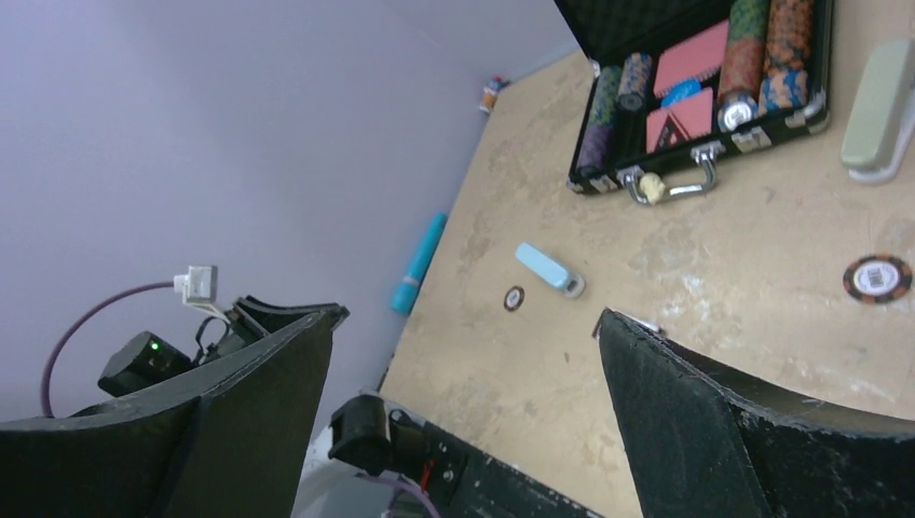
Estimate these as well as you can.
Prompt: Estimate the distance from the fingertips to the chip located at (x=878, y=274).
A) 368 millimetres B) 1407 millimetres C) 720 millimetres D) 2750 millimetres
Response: A)

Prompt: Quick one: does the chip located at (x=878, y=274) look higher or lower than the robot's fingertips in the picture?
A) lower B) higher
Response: B)

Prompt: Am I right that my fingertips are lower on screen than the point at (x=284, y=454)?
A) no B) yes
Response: A)

